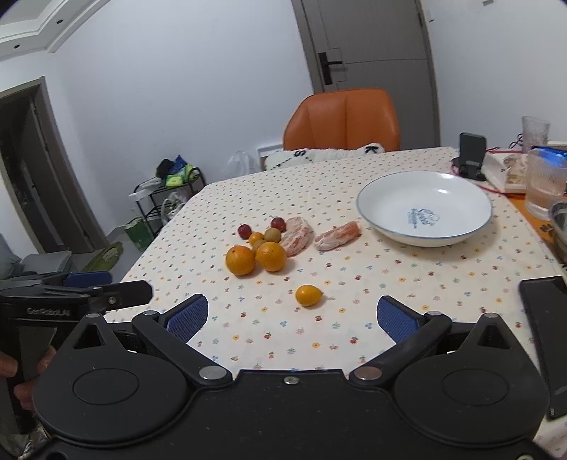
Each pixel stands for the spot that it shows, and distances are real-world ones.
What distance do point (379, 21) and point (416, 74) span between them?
1.467ft

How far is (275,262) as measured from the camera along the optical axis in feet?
1.088

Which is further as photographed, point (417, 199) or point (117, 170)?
point (117, 170)

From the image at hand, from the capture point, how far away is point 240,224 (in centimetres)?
48.1

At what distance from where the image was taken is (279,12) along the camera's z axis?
1308 mm

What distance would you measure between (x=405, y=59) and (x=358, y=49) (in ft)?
1.073

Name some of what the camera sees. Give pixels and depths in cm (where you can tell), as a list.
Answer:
- black phone [546, 336]
- empty white bowl [425, 209]: 37.6 cm
- lone small orange [309, 294]: 27.6 cm

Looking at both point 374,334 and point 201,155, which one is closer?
point 374,334

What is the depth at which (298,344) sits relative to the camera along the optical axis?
244 mm

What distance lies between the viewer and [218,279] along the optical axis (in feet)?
1.174

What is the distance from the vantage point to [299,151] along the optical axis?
37.24 inches

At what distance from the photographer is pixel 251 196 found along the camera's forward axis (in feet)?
1.910

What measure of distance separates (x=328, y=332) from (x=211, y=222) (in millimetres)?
358

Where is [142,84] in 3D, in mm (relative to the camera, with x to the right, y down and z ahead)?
(-1196, -1202, 1624)

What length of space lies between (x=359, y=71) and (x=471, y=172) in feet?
4.690

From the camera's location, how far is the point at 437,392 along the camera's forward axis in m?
0.044

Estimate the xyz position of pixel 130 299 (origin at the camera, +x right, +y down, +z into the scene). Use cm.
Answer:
(-12.1, 5.0, 16.7)

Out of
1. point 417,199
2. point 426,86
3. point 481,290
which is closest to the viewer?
point 481,290
